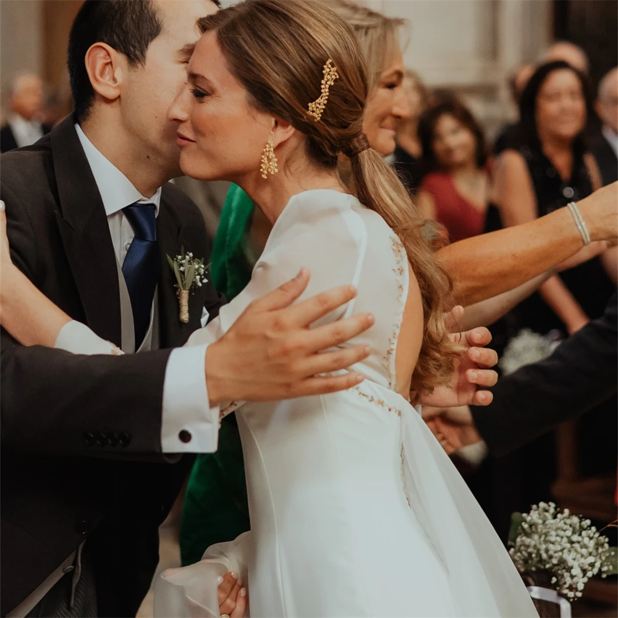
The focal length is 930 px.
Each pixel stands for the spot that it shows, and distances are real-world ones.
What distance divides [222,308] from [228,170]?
346mm

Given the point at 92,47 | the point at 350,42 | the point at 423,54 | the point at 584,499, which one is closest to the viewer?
the point at 350,42

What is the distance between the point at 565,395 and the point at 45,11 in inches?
489

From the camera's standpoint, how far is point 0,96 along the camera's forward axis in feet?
36.5

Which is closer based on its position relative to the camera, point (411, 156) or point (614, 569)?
point (614, 569)

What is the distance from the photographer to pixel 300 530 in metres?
1.82

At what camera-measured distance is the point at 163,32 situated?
2.30 meters

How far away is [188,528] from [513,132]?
3.53m

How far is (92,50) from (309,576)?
139 cm

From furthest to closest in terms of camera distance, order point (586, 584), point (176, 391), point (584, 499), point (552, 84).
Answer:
point (552, 84)
point (584, 499)
point (586, 584)
point (176, 391)

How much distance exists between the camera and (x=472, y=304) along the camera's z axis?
258cm

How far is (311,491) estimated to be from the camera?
1.83 m

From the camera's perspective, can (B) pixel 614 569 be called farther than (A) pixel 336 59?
Yes

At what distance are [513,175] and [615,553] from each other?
2728 mm

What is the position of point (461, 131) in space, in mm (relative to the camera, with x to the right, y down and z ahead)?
(969, -1130, 5918)

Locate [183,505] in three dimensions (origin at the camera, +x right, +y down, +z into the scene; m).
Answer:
(-0.37, 0.58, 2.76)

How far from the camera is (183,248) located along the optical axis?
2.49 metres

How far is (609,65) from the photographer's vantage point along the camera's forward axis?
9.38 meters

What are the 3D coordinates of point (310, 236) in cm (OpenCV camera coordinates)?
(0, -14, 176)

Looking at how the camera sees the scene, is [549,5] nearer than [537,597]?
No

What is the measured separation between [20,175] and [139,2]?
1.87ft

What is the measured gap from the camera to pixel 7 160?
6.85ft

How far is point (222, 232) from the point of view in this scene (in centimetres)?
289
